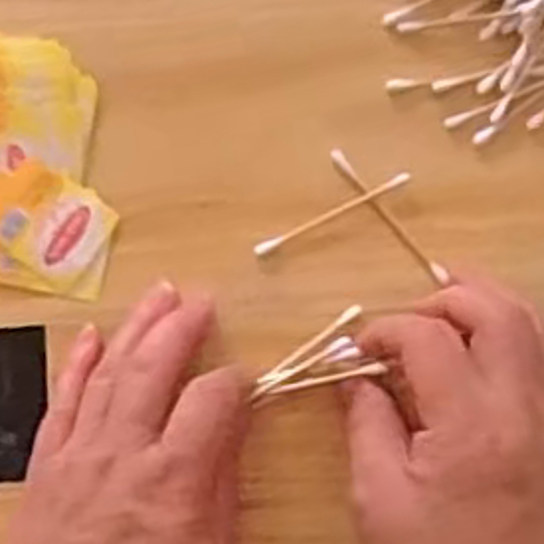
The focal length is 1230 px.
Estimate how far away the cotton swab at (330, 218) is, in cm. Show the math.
Opposite edges: (255, 255), (409, 176)
Physical span ≈ 7.4 cm
Apparent span = sqrt((409 - 255)^2 + (255 - 176)^2) = 173 px
Distance from the camera = focal length * physical span / apparent span = 1230 * 7.4 / 173 = 52.6 cm
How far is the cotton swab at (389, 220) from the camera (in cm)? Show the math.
Opposite edges: (331, 150), (451, 279)
Physical span ≈ 7.5 cm
Apparent span = sqrt((451 - 331)^2 + (279 - 150)^2) = 176 px
Distance from the camera = focal length * physical span / apparent span = 1230 * 7.5 / 176 = 52.4 cm
